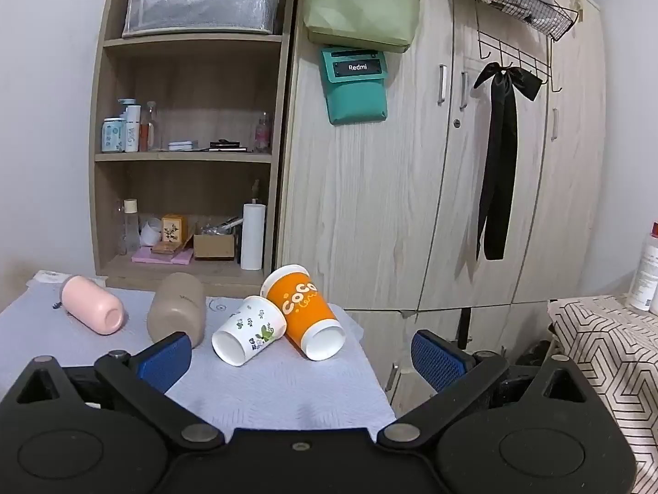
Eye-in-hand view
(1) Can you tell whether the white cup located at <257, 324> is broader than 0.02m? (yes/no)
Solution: Yes.
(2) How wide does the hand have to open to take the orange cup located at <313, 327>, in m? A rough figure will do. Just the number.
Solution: 0.06
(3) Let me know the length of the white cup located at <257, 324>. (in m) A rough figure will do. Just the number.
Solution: 0.10
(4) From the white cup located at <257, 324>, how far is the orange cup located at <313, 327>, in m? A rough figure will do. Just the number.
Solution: 0.07
